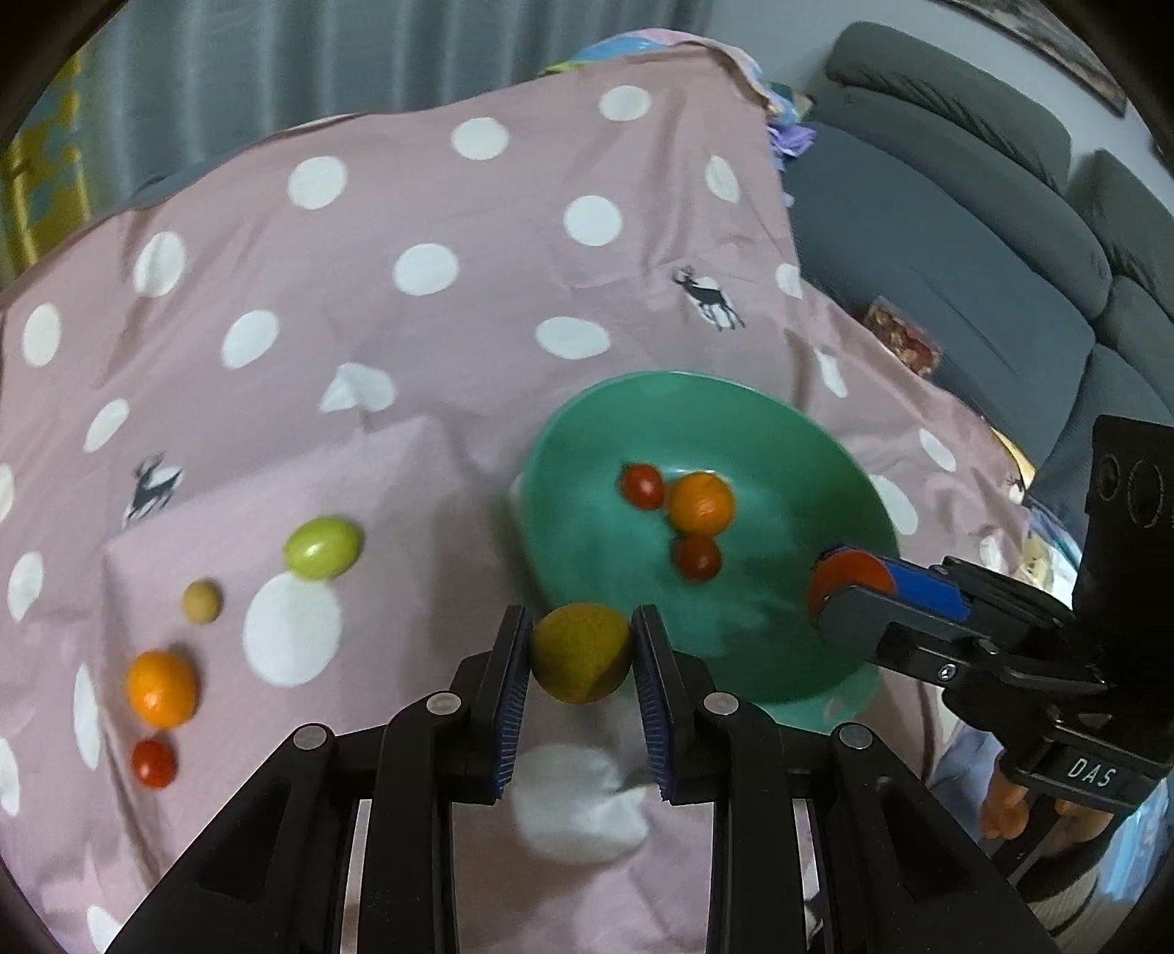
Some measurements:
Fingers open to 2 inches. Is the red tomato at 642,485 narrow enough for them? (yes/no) Yes
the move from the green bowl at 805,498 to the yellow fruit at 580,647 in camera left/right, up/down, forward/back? Left: 5.9 inches, down: 1.4 inches, back: 6.8 inches
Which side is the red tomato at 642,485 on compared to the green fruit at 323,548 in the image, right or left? Right
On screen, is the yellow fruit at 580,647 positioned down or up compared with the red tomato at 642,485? Down
